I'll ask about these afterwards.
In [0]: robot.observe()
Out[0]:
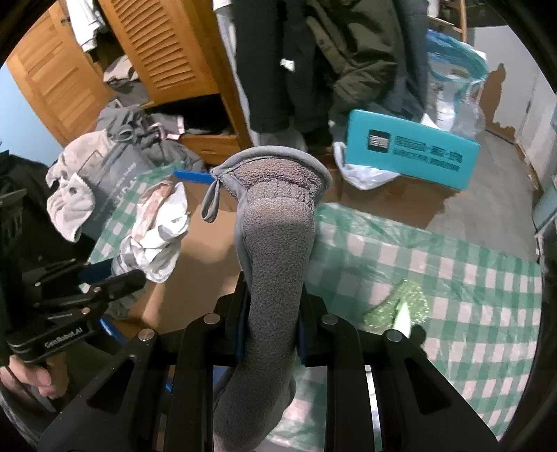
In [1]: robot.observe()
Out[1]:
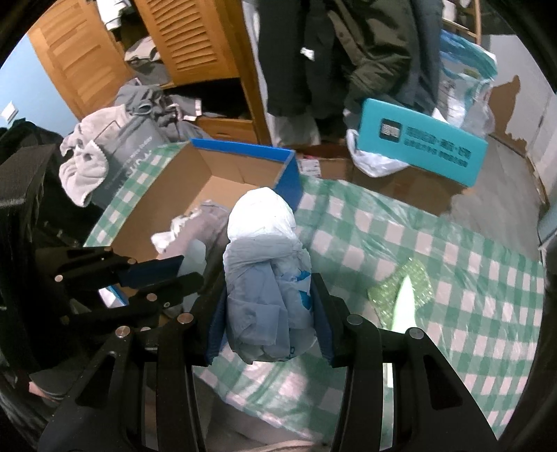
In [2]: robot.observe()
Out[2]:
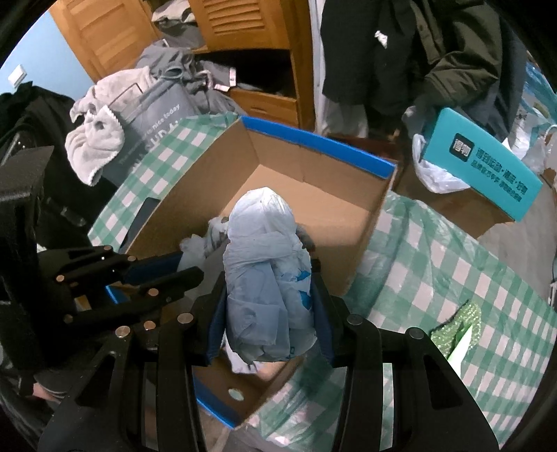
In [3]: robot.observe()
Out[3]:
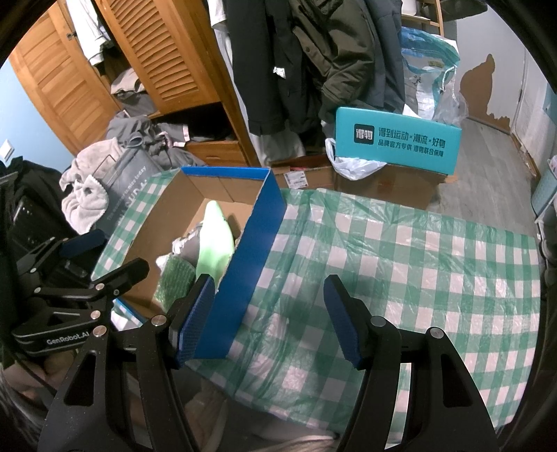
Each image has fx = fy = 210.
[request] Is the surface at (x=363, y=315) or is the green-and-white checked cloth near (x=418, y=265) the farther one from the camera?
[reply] The green-and-white checked cloth near (x=418, y=265)
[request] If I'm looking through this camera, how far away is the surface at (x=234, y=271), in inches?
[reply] 11.0 inches
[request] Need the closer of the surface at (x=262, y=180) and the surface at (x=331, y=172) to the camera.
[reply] The surface at (x=262, y=180)
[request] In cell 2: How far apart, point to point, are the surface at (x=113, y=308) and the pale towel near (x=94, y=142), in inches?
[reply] 19.0 inches
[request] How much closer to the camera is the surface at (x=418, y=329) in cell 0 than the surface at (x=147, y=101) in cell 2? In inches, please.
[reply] 7.5 inches
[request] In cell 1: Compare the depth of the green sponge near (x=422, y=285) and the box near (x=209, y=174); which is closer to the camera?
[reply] The green sponge
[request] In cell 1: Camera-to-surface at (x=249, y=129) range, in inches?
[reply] 33.0 inches
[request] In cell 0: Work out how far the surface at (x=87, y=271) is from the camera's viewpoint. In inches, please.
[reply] 5.6 inches
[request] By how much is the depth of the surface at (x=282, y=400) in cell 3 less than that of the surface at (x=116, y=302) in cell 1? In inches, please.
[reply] 4.8 inches
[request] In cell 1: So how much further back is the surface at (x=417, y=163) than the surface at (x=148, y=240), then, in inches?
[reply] 2.2 inches
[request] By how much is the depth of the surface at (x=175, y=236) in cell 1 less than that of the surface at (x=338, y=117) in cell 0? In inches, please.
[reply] 2.9 inches
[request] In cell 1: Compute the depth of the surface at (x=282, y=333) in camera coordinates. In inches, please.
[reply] 3.1 inches
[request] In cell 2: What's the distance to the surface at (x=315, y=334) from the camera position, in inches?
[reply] 3.6 inches
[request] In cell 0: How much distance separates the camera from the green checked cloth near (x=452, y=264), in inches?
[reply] 10.4 inches
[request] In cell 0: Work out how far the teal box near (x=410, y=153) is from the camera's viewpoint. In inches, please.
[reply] 15.4 inches
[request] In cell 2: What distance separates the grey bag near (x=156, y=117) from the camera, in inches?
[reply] 18.3 inches
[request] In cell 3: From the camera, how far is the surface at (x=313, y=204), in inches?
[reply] 15.5 inches
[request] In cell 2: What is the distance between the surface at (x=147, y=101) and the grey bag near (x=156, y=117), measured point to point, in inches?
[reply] 2.2 inches
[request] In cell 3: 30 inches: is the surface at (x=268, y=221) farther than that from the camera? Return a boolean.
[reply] False
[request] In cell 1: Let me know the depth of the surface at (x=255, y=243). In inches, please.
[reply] 4.0 inches
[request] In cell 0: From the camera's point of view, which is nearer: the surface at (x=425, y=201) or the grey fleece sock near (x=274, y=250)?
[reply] The grey fleece sock near (x=274, y=250)
